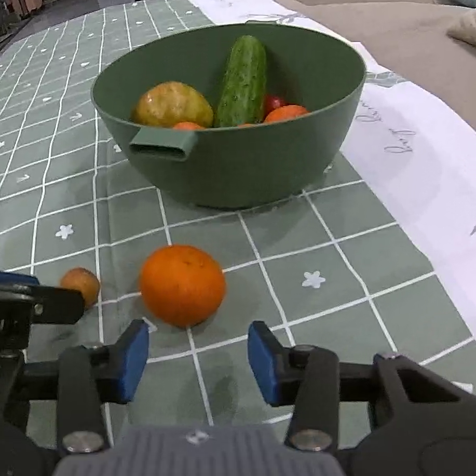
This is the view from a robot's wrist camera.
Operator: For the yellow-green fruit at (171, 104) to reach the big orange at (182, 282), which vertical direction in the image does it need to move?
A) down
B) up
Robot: A)
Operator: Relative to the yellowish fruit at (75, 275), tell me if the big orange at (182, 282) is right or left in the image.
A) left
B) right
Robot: B)
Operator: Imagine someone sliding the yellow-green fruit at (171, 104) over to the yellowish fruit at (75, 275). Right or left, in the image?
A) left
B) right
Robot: A)
